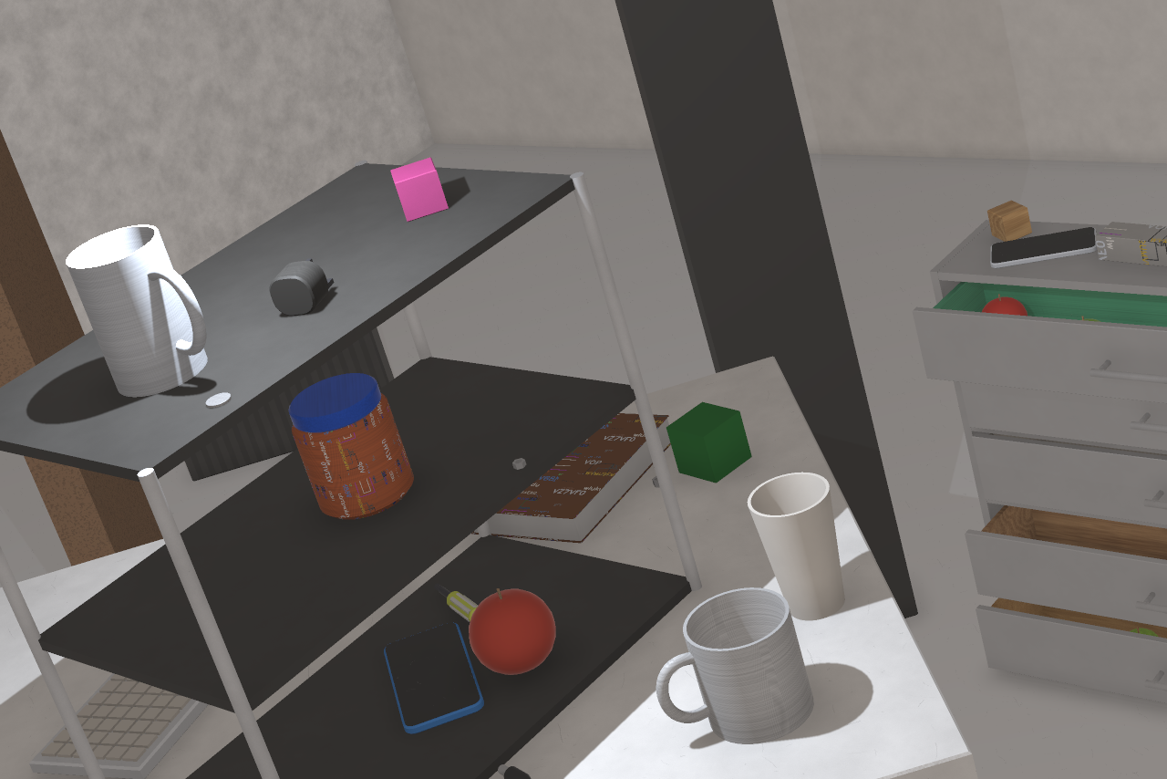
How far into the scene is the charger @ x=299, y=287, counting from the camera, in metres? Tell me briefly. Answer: About 1.68 meters.
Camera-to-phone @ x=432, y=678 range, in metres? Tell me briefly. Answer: The camera is 1.93 meters from the phone @ x=432, y=678.
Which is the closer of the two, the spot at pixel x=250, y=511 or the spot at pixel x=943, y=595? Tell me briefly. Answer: The spot at pixel x=250, y=511 is nearer.
